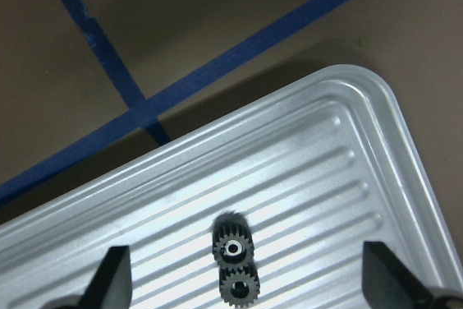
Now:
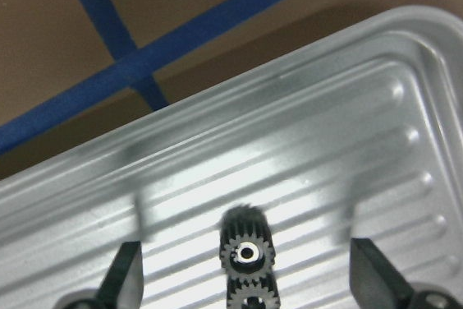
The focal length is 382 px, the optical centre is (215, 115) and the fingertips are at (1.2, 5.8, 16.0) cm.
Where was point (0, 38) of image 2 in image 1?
[43, 97]
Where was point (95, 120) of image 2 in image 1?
[114, 153]
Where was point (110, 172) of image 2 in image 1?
[127, 192]
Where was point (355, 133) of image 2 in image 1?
[308, 154]
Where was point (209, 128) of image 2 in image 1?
[201, 156]
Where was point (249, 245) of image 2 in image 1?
[235, 242]
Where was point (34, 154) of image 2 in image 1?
[70, 180]
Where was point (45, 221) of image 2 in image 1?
[78, 232]
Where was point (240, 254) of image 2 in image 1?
[228, 249]
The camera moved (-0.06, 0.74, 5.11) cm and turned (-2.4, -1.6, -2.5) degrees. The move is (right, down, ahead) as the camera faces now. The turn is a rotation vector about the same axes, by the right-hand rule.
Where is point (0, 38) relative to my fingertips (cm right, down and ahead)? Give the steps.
Same point in image 1: (43, 97)
Lens distortion: small
Corrected for the turn = (43, 97) rotated by (2.4, 1.6, 2.5) degrees = (56, 74)
Parallax in x = 56 - 0 = 56 px
Pixels from centre = 56 - 215 = -159 px
Depth = (focal length * move right - pixels from centre * move ahead) / parallax = (382 * (-0.06) - (-159) * 5.11) / 56 = (-22.92 - (-812.49)) / 56 = 789.57 / 56 = 14.1 cm
Right of the camera = (x - centre x) * depth / focal length = (0 - 215) * 14.1 / 382 = -7.9 cm
Down from the camera = (y - centre y) * depth / focal length = (38 - 115) * 14.1 / 382 = -2.8 cm
Offset = (right, down, depth) - fingertips = (-7.9, -2.8, 14.1) - (1.2, 5.8, 16.0) = (-9.1, -8.6, -1.9) cm
Between the fingers? no
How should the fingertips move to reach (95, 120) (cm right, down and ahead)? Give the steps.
Same point in image 1: (114, 153)
Lens distortion: small
Corrected for the turn = (114, 153) rotated by (2.4, 1.6, 2.5) degrees = (124, 133)
Parallax in x = 124 - 95 = 29 px
Pixels from centre = 124 - 215 = -91 px
Depth = (focal length * move right - pixels from centre * move ahead) / parallax = (382 * (-0.06) - (-91) * 5.11) / 29 = (-22.92 - (-465.01)) / 29 = 442.09 / 29 = 15.2 cm
Right of the camera = (x - centre x) * depth / focal length = (95 - 215) * 15.2 / 382 = -4.8 cm
Down from the camera = (y - centre y) * depth / focal length = (120 - 115) * 15.2 / 382 = 0.2 cm
Offset = (right, down, depth) - fingertips = (-4.8, 0.2, 15.2) - (1.2, 5.8, 16.0) = (-6.0, -5.6, -0.8) cm
Between the fingers? no
